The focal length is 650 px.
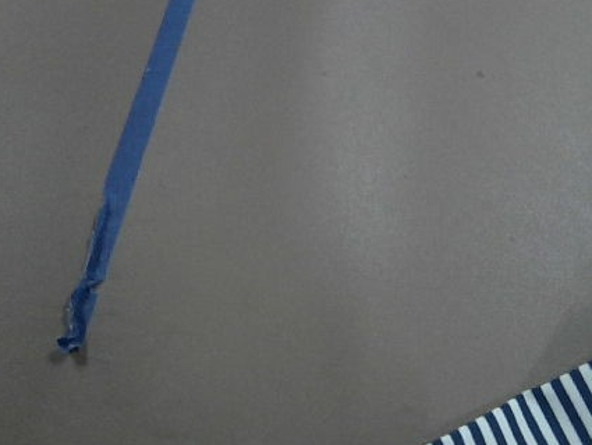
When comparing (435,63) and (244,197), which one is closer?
(244,197)

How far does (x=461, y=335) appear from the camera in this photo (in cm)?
20.8

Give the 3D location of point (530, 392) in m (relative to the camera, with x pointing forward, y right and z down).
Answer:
(0.199, 0.073, 0.053)

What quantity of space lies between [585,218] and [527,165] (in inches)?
1.10

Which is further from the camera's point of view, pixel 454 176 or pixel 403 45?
pixel 403 45

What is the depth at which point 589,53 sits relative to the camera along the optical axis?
267 millimetres

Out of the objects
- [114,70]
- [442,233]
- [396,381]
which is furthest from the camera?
[114,70]

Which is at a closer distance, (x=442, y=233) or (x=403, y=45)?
(x=442, y=233)

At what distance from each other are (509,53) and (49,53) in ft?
0.587

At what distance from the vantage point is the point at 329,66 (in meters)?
0.255

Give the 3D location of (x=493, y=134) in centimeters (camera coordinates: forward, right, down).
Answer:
(24.5, 7.4, -3.3)

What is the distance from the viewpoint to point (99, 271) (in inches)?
8.21

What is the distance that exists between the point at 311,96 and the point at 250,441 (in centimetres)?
12.8

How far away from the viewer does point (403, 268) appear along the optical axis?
0.217m

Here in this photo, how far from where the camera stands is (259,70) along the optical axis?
0.251 m

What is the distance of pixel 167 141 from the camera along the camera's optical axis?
0.234 metres

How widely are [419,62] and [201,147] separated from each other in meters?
0.093

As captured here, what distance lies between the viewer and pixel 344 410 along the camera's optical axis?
0.193 metres

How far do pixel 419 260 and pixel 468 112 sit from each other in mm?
66

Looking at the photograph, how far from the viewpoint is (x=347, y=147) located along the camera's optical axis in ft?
0.780

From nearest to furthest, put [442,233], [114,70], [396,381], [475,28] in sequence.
[396,381] < [442,233] < [114,70] < [475,28]

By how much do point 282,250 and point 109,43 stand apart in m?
0.108

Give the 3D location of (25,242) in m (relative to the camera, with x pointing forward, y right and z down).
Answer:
(0.212, -0.088, 0.006)
